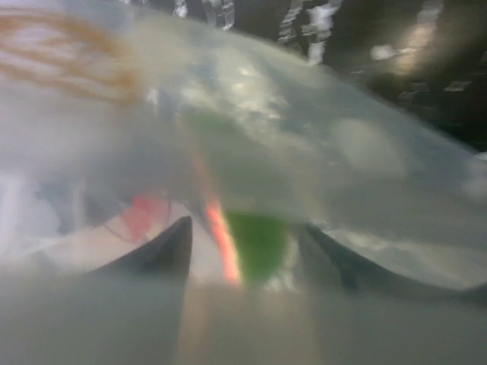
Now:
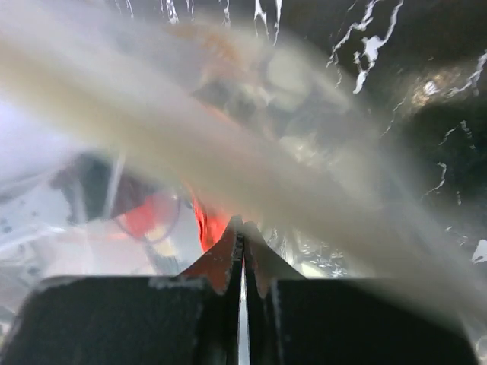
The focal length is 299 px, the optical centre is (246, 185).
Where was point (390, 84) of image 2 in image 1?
[345, 53]
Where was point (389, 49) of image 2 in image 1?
[338, 16]
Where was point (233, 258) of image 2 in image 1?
on the gripper
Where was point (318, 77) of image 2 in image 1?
[276, 54]
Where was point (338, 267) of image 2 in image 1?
hidden
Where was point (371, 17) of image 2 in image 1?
out of view
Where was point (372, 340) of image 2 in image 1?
on the gripper
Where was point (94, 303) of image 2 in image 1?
on the gripper
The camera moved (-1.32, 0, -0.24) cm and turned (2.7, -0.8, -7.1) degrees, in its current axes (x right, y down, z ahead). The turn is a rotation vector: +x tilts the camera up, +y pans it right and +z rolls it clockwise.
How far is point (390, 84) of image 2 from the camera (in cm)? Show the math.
Same point in image 1: (345, 53)
Lens distortion: small
With the camera's turn undone = (345, 53) rotated by (-2.7, 0.8, 7.1) degrees = (362, 82)
Parallax in x = 362 - 390 = -28 px
Pixels from centre = 362 - 246 = 116 px
Depth = (focal length × move right - pixels from centre × move ahead) / parallax = (299 × (-1.32) - 116 × (-0.24)) / (-28) = (-394.68 - (-27.84)) / (-28) = -366.84 / (-28) = 13.1 cm
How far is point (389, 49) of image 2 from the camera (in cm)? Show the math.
Same point in image 1: (338, 16)
Lens distortion: small
With the camera's turn undone = (338, 16) rotated by (-2.7, 0.8, 7.1) degrees = (359, 46)
Parallax in x = 359 - 389 = -30 px
Pixels from centre = 359 - 246 = 113 px
Depth = (focal length × move right - pixels from centre × move ahead) / parallax = (299 × (-1.32) - 113 × (-0.24)) / (-30) = (-394.68 - (-27.12)) / (-30) = -367.56 / (-30) = 12.3 cm
